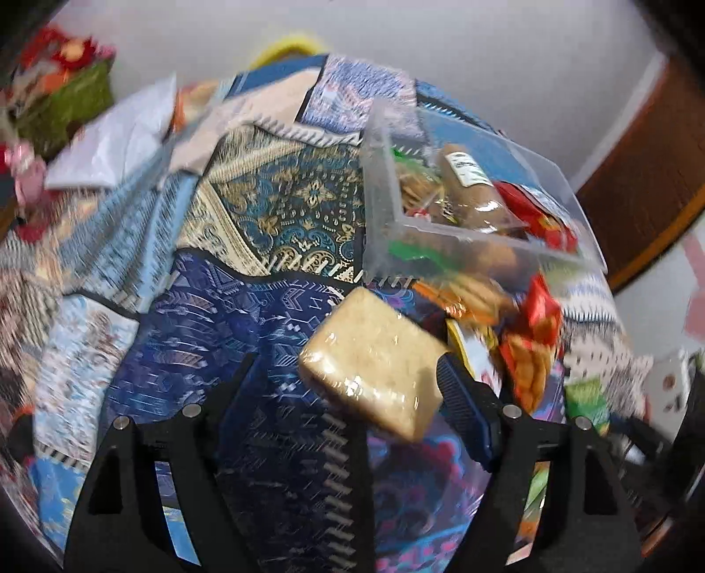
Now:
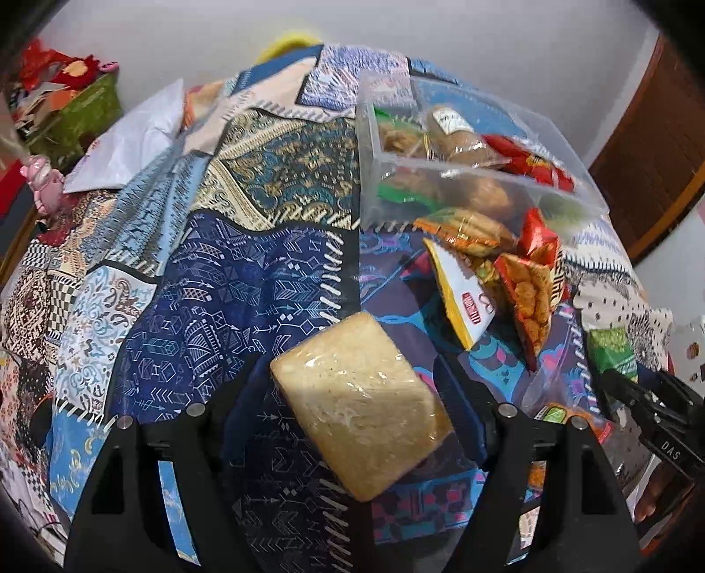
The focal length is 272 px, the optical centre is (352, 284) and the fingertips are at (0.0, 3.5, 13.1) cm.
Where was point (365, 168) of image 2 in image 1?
[373, 215]
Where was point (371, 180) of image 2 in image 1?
[384, 235]
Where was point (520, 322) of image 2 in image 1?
[517, 396]
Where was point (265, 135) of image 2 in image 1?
[261, 157]
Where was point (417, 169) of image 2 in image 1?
[437, 234]
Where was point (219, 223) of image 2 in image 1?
[209, 267]
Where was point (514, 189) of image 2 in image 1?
[524, 253]
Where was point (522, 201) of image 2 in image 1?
[528, 262]
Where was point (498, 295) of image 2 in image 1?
[498, 362]
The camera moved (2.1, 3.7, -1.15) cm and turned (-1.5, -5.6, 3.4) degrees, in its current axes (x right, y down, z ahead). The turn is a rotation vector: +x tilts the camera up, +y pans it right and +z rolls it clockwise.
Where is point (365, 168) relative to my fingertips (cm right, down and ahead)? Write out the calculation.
Same point in image 1: (373, 215)
Lens distortion: too large to triangulate
Estimated depth: about 19.0 cm
Right of the camera: about 0.9 cm
Down from the camera: about -8.7 cm
Offset = (right, down, depth) - fingertips = (0.9, -8.7, 19.0) - (0.0, 3.5, 13.1) = (0.9, -12.2, 5.9) cm
Between the fingers? no
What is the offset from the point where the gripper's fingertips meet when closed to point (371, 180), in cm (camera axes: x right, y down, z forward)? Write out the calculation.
Same point in image 1: (384, 235)
Lens distortion: too large to triangulate
Estimated depth: about 16.8 cm
Right of the camera: about 1.2 cm
Down from the camera: about -6.8 cm
Offset = (right, down, depth) - fingertips = (1.2, -6.8, 16.8) - (0.0, 3.5, 13.1) = (1.2, -10.3, 3.7) cm
Between the fingers? no
